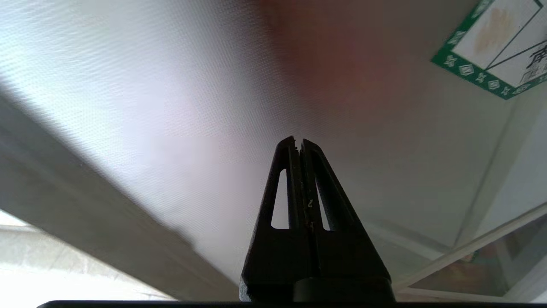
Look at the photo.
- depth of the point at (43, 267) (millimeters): 1787
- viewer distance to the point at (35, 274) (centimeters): 178.1
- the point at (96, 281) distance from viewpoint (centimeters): 162.7
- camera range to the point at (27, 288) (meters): 1.741
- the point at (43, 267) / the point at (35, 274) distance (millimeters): 62
